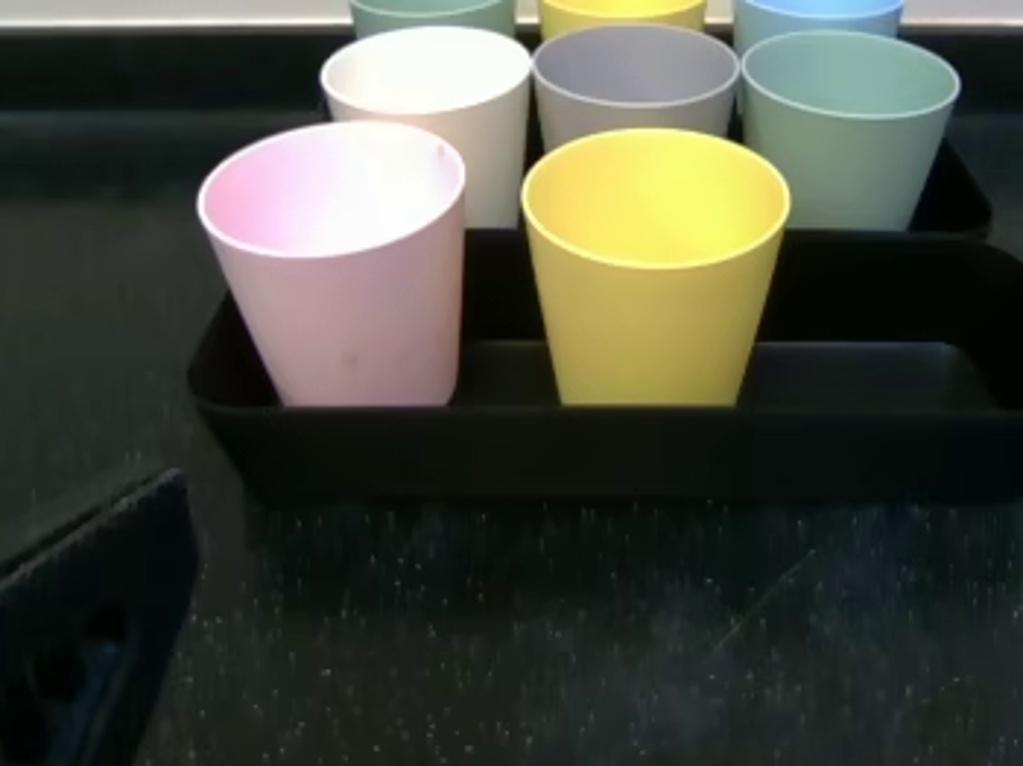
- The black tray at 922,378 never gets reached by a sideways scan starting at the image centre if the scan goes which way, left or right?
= left
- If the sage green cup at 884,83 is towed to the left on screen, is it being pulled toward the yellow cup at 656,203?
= yes
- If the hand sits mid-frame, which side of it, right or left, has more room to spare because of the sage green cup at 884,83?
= left
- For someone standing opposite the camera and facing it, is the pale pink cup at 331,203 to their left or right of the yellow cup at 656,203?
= right
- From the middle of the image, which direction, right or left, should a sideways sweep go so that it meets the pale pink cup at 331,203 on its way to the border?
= left
